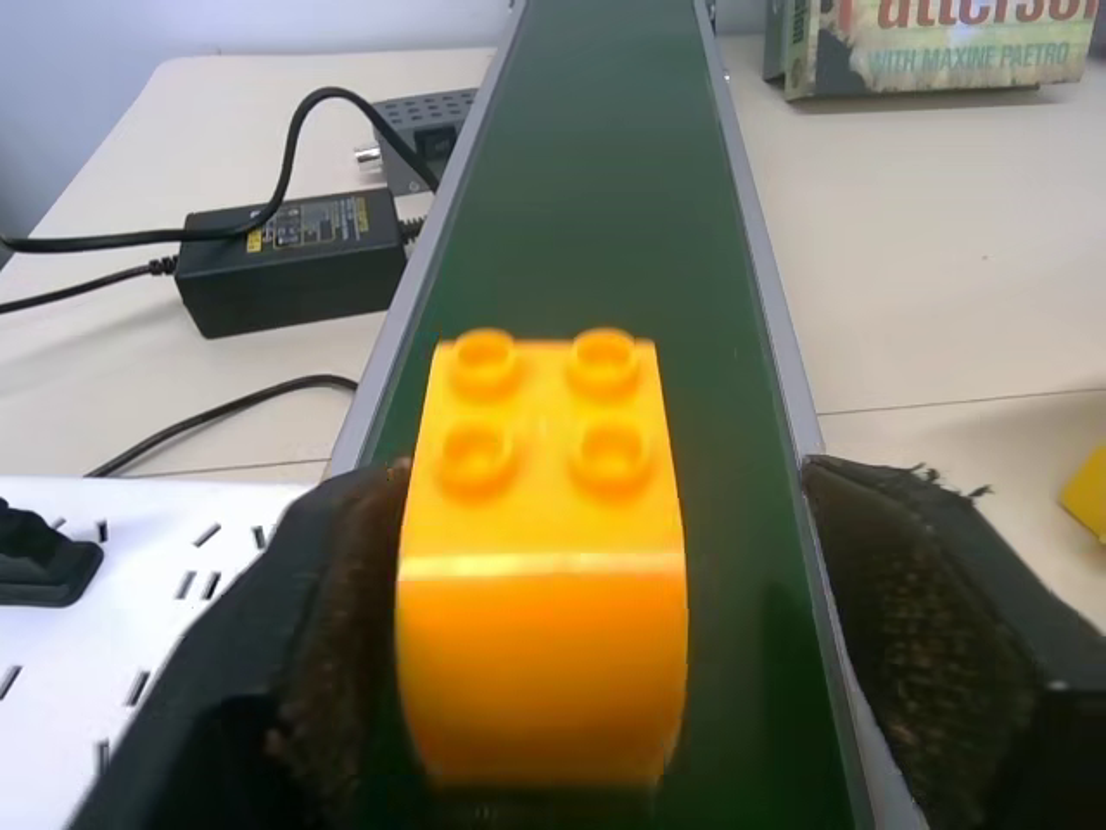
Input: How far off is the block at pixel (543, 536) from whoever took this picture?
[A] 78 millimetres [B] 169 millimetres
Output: A
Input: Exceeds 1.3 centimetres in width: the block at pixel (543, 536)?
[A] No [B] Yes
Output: B
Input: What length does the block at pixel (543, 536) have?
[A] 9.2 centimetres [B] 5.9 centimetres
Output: B
